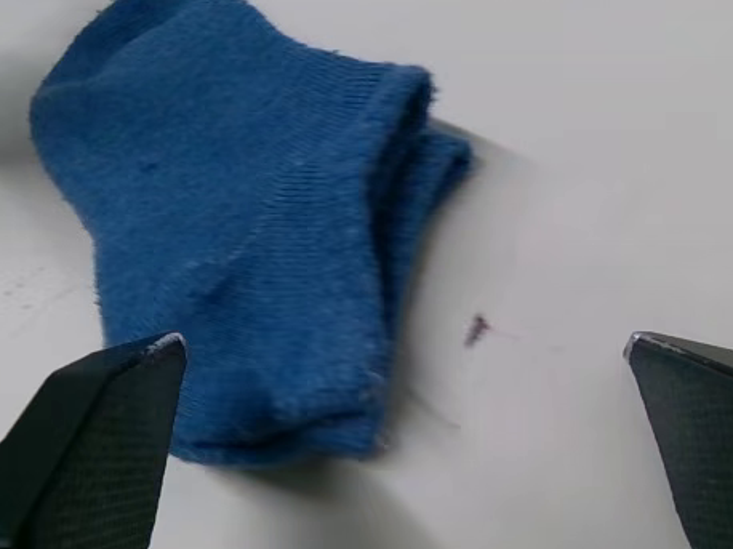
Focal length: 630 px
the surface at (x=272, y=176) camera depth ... 14.0 centimeters
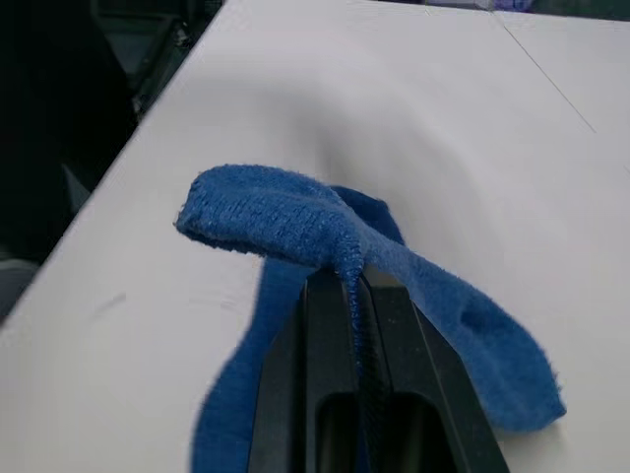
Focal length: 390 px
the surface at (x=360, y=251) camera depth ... 9.1 centimeters
